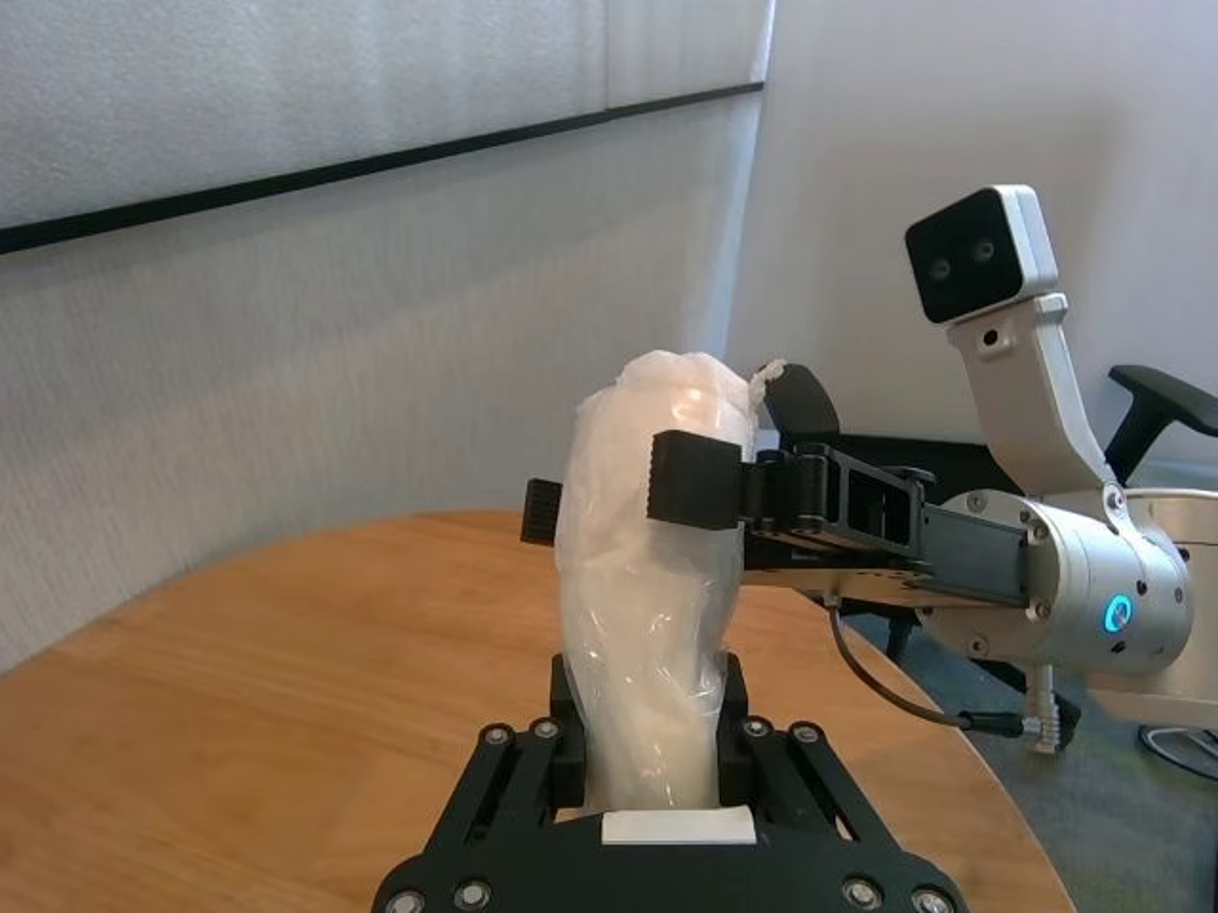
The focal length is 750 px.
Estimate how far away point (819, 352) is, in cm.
122.5
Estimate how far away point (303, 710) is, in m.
0.42
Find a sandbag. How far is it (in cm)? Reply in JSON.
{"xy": [655, 592], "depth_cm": 15.2}
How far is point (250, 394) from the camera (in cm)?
53.9
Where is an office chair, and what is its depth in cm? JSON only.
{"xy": [1165, 400], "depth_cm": 92.5}
